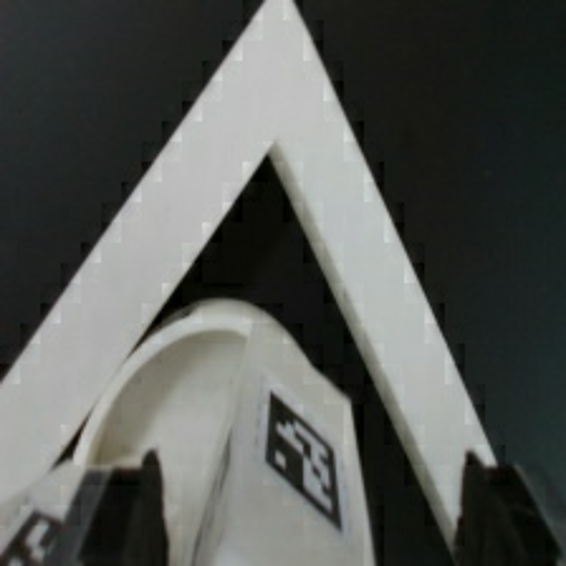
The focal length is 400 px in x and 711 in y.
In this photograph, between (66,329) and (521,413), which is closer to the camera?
(66,329)

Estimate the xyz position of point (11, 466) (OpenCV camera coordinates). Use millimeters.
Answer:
(-85, 33, 123)

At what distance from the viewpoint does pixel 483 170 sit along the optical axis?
16.9 cm

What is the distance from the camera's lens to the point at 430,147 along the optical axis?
0.17m

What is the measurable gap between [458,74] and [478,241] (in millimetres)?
40

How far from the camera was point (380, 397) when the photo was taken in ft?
0.55

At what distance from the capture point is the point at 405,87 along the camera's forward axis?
163 millimetres

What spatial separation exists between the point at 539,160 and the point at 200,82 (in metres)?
0.14

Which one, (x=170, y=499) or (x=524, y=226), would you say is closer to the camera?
(x=170, y=499)

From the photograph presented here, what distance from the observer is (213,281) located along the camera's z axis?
6.14 inches

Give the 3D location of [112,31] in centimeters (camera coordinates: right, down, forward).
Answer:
(-6.4, -5.1, 14.8)

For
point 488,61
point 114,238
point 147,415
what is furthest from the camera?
point 488,61

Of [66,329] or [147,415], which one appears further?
[147,415]

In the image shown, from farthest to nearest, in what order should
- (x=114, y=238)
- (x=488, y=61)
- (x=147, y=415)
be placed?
(x=488, y=61)
(x=147, y=415)
(x=114, y=238)

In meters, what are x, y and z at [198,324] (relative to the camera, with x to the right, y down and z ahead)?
(-0.028, 0.008, 0.128)

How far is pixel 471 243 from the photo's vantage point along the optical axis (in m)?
0.17

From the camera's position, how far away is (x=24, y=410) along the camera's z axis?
0.12 m

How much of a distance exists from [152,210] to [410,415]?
0.310 feet

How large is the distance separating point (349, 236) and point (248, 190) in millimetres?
44

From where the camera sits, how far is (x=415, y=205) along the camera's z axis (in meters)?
0.17

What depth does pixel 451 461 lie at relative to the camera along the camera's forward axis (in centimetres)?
14.1

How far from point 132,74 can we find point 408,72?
0.11 metres

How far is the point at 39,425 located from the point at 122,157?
0.195 feet
